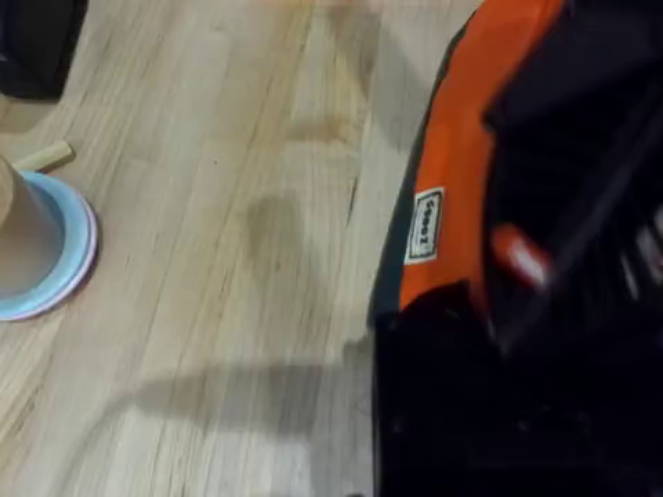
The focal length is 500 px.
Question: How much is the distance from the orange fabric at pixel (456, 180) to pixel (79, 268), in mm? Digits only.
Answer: 194

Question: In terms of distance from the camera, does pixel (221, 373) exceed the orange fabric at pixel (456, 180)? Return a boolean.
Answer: True

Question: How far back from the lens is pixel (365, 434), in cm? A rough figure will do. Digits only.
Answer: 25

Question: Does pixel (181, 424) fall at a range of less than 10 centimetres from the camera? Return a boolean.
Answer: False

